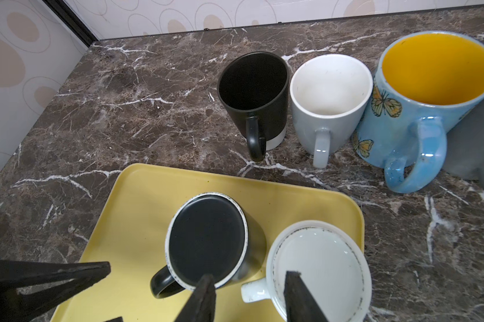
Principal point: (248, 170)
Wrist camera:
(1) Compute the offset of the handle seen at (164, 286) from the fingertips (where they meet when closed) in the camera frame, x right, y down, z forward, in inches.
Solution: (-3.1, 2.0, 3.5)
